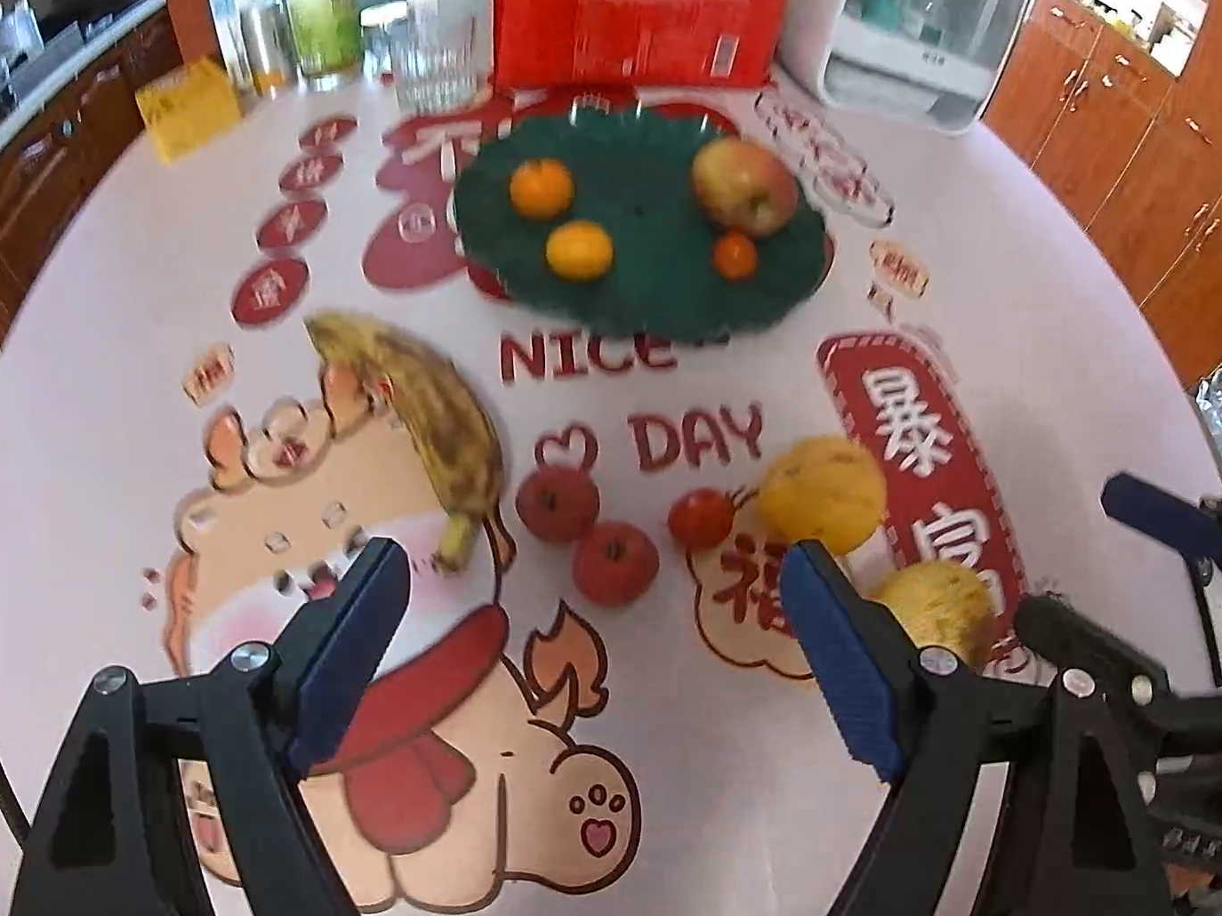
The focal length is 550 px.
Measuring horizontal pixel position from the image's left edge, is the banana farther from that edge than the apple? no
If an object at the centre and the banana were listed from left to right, would the banana be listed after or before the centre object? before
